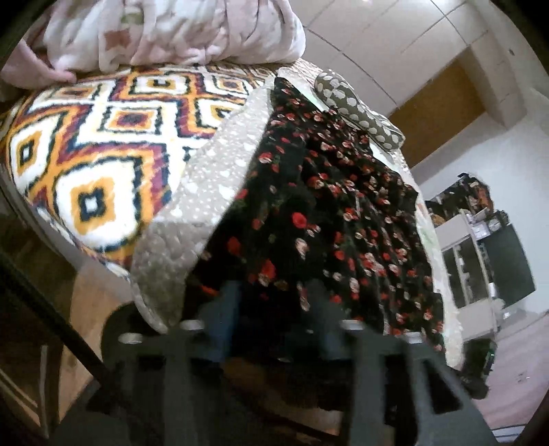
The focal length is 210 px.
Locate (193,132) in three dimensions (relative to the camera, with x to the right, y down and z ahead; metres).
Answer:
(-0.099, -0.122, 0.232)

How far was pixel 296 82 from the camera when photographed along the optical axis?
583mm

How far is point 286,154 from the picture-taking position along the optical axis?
23.8cm

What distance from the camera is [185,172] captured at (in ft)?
0.599

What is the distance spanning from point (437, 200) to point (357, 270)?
2680 millimetres

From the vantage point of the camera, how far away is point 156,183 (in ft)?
0.543

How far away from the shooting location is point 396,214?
1.308 feet

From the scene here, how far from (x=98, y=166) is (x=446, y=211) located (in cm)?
274.6

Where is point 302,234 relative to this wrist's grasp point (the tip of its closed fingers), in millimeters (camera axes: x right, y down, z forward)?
(24, -31, 43)

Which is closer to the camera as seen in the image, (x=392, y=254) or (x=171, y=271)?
(x=171, y=271)

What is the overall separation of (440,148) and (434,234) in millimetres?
3024

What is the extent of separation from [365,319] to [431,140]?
3526mm

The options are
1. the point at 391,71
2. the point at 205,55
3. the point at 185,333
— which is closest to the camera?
the point at 185,333

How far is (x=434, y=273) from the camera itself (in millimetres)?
492

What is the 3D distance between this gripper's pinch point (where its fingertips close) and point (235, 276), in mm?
27

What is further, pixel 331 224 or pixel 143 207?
pixel 331 224

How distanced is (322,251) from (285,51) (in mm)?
611

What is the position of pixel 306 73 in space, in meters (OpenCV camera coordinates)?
(0.171, -0.789, 0.841)

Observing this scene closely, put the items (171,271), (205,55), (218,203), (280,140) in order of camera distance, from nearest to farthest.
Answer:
(171,271), (218,203), (280,140), (205,55)

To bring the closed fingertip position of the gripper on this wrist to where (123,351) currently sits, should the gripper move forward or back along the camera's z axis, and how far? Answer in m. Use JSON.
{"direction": "back", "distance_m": 0.084}

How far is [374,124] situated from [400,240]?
1.669 ft

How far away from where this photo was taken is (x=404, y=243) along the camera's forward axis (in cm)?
38.2

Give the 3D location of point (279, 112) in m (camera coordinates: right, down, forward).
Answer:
(0.010, -0.196, 0.314)

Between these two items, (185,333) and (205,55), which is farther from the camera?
(205,55)

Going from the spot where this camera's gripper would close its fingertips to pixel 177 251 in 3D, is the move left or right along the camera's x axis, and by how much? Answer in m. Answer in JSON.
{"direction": "left", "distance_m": 0.074}

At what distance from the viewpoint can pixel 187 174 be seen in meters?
0.183

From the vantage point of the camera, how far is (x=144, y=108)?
204 millimetres
